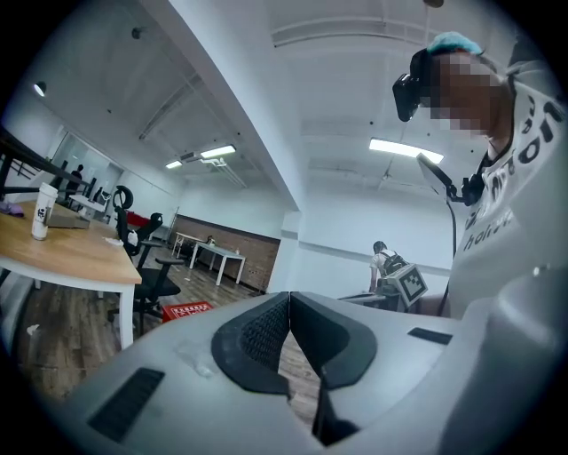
Tell me which of the red box at (186, 310) and point (371, 172) is more distant from the lens.
A) point (371, 172)
B) the red box at (186, 310)
A)
In this picture, how far from the camera is point (291, 211)?
A) 2.21 metres
B) 3.16 metres
B)
Tell me the distance from the viewpoint to point (276, 197).
A) 7.49 metres
B) 3.71 metres
B)
If you measured straight from point (232, 265) to the red box at (186, 310) with a ruler, what would you get?
A) 1.49 metres
B) 3.07 metres
B)
Estimate the camera's range to point (351, 220).
A) 11.43 metres
B) 2.87 metres
C) 5.73 metres
B)
Please identify which of point (266, 163) and point (232, 265) is nearest the camera.
A) point (232, 265)
B) point (266, 163)
B)
Does point (307, 168) fall at a range of less than 5.4 metres from the camera?
A) Yes
B) No
A)
